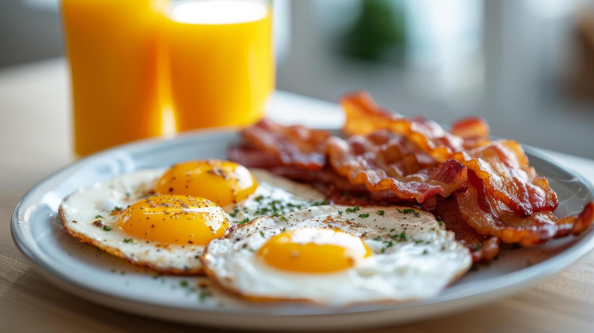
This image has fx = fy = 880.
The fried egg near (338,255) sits 34 cm from the camera.
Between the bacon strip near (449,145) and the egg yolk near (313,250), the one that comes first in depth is the egg yolk.
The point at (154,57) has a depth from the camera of 54 cm.
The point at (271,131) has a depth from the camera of 51 cm.
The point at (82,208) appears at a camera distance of 40 cm.
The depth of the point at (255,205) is 42 cm.
